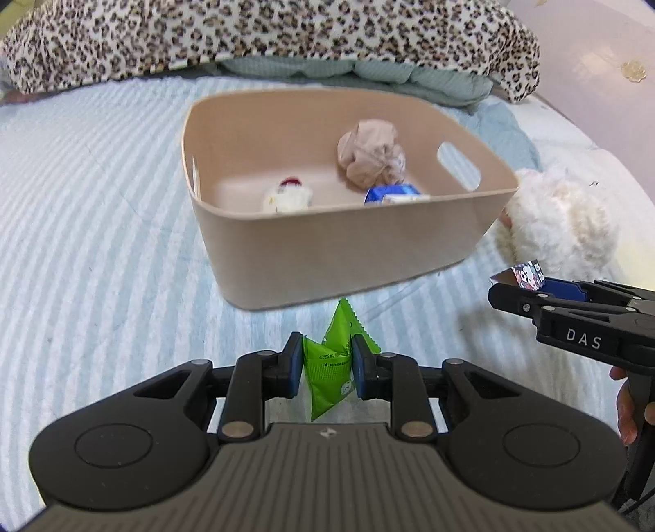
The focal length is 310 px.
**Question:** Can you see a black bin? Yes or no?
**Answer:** no

**Question:** Need depth of point column 409, row 417 from the camera. Answer in a sentence.
**Answer:** The image puts point column 409, row 417 at a depth of 64mm.

**Question:** Give the pixel coordinates of a green sachet.
**Answer:** column 329, row 368

**Question:** Less than 400mm between the lens and point column 507, row 365? Yes or no?
**Answer:** yes

**Question:** camera to the small white toy at column 287, row 198 distance pls
Answer in a sentence.
**Answer:** Judging by eye, the small white toy at column 287, row 198 is 271mm from the camera.

**Question:** How far back from the lens is the beige plastic bin at column 348, row 249? Answer in a sentence.
**Answer:** From where the picture was taken, the beige plastic bin at column 348, row 249 is about 202mm away.

**Question:** Give a pixel on a crumpled beige cloth, and its distance along the optical axis in mm.
**Answer:** column 370, row 154, 316mm

